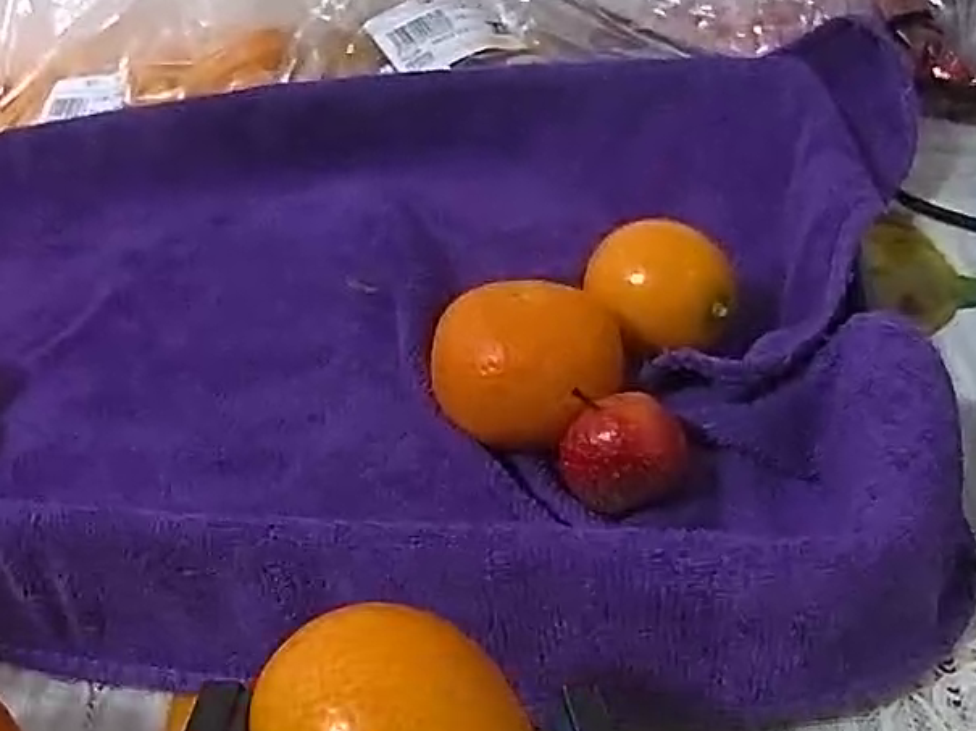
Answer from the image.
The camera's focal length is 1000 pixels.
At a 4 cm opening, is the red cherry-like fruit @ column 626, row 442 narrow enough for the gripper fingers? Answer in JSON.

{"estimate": true}

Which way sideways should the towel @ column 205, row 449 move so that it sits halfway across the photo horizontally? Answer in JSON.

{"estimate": "right"}

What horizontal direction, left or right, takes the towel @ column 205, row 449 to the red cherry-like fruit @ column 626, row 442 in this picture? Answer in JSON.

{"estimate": "right"}

